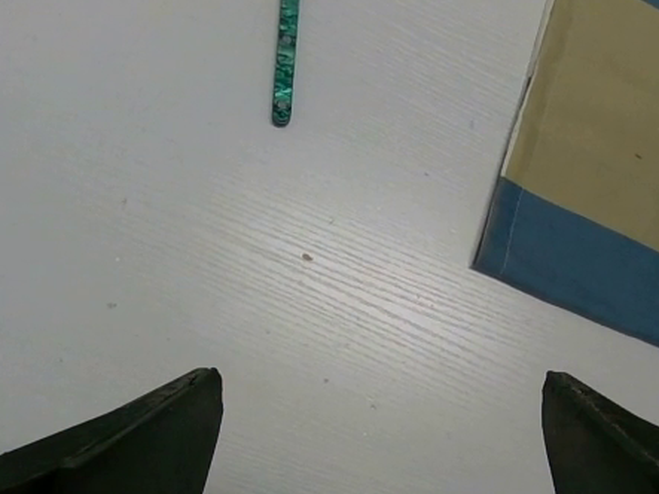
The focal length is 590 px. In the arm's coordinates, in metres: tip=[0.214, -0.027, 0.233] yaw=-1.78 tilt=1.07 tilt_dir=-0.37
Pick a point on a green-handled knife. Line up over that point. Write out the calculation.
Green-handled knife: pixel (289, 6)
Going straight down, the gripper lands at: (296, 401)
Offset right in the picture ≈ -0.014 m
Offset up in the picture ≈ 0.260 m
Picture right, in the arm's axes = (cos(yaw), sin(yaw)) = (cos(-1.78), sin(-1.78)) = (-0.208, -0.978)
Picture up, in the arm's axes = (-sin(yaw), cos(yaw)) = (0.978, -0.208)
Move = offset right * picture right + offset up * picture up = -0.014 * (-0.208, -0.978) + 0.260 * (0.978, -0.208) = (0.257, -0.040) m
New position = tip + move = (0.214, -0.027) + (0.257, -0.040) = (0.471, -0.067) m
Distance to move = sqrt(0.257^2 + (-0.040)^2) = 0.260 m
Lined up before the move (within 0.02 m)? 0.260 >= 0.02, so no
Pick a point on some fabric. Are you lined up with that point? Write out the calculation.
Fabric: pixel (607, 226)
Going straight down, the gripper lands at: (296, 401)
Offset right in the picture ≈ 0.220 m
Offset up in the picture ≈ 0.126 m
Picture right, in the arm's axes = (cos(yaw), sin(yaw)) = (cos(-1.78), sin(-1.78)) = (-0.208, -0.978)
Picture up, in the arm's axes = (-sin(yaw), cos(yaw)) = (0.978, -0.208)
Move = offset right * picture right + offset up * picture up = 0.220 * (-0.208, -0.978) + 0.126 * (0.978, -0.208) = (0.077, -0.241) m
New position = tip + move = (0.214, -0.027) + (0.077, -0.241) = (0.291, -0.268) m
Distance to move = sqrt(0.077^2 + (-0.241)^2) = 0.253 m
Lined up (within 0.02 m)? 0.253 >= 0.02, so no
